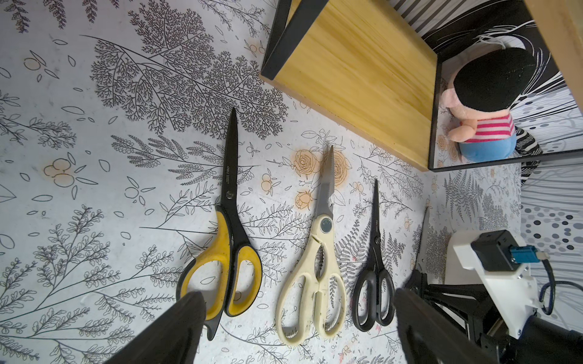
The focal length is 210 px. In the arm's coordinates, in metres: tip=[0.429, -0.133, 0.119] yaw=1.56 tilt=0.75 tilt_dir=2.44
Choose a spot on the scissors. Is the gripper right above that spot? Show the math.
Scissors: at (231, 249)
Spot straight below the gripper: (239, 255)
Error right in the picture ≈ -0.006 m
Error up in the picture ≈ 0.005 m
Picture right, in the arm's axes = (cos(yaw), sin(yaw)) = (cos(1.56), sin(1.56)) = (0.011, 1.000)
Picture up, in the arm's axes = (-sin(yaw), cos(yaw)) = (-1.000, 0.011)
Move = error right × picture right + error up × picture up = -0.006 × (0.011, 1.000) + 0.005 × (-1.000, 0.011) = (-0.005, -0.006) m
New position = tip + move = (0.429, -0.133) + (-0.005, -0.006) = (0.424, -0.139) m
Distance to move = √((-0.005)² + (-0.006)²) = 0.008 m
Lined up (within 0.02 m)? 0.008 < 0.02, so yes
